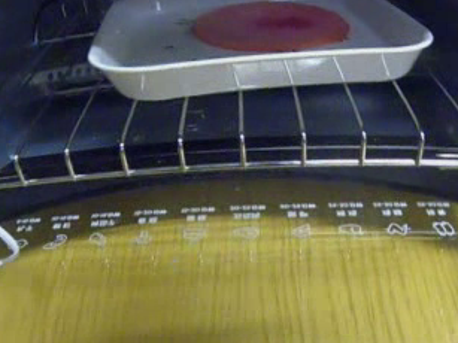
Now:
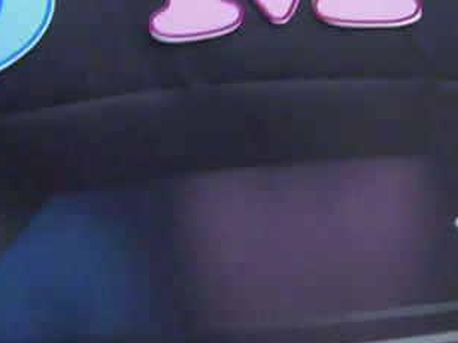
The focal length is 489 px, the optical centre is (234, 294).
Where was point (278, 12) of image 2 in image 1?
out of view
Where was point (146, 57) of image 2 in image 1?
out of view
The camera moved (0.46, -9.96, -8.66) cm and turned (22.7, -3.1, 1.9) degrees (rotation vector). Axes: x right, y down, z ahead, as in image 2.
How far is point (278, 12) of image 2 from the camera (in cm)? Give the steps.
Match in image 1: out of view, so can't triangulate
Depth by eye ≈ 55.7 cm
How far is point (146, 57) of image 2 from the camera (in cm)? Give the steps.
Match in image 1: out of view, so can't triangulate
Depth by eye ≈ 58.3 cm
